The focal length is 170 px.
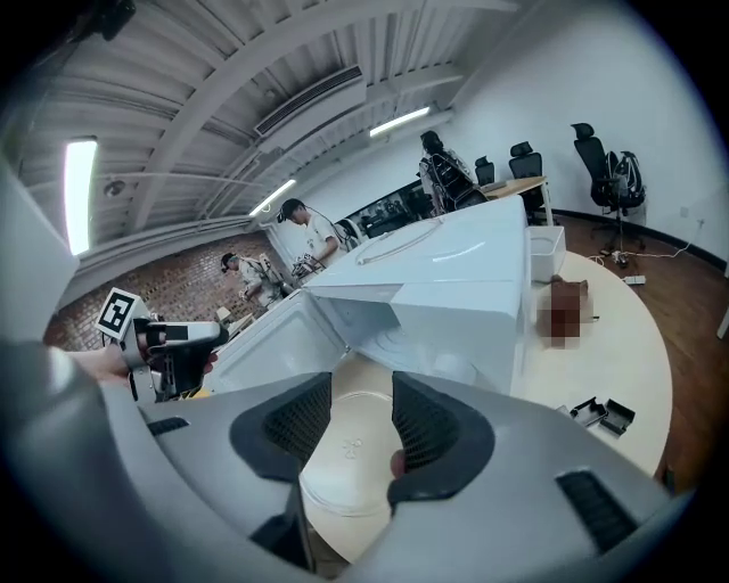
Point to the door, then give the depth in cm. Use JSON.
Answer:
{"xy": [268, 336], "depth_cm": 39.8}

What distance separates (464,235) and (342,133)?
13.257ft

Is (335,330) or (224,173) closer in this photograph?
(335,330)

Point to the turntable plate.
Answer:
(340,461)

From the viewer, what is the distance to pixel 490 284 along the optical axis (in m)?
0.097

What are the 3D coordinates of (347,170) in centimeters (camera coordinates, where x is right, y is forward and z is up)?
(-33.2, 354.4, 277.9)

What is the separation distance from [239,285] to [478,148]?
5631 millimetres

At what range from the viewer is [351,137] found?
304.0cm

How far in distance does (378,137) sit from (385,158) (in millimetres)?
515

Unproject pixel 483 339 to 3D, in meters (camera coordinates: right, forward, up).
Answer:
(0.076, 0.092, -0.032)

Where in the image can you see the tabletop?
(621,354)

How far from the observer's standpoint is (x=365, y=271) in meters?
0.253

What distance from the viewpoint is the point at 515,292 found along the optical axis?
0.083 metres

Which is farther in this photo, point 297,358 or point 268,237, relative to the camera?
point 268,237

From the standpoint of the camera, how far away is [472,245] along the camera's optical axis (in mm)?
152

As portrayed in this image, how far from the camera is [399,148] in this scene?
3266 mm

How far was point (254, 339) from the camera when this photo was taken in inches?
14.71

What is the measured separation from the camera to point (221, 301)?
275.4 centimetres

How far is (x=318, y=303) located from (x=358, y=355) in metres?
0.194

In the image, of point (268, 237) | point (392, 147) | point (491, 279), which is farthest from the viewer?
point (268, 237)
